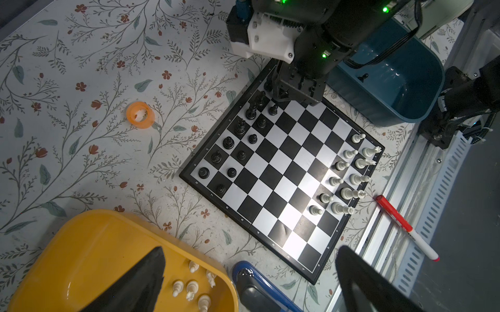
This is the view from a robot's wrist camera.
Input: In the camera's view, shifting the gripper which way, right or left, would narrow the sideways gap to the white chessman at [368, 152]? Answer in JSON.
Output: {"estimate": "right"}
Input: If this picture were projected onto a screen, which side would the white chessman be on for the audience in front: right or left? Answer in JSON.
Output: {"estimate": "right"}
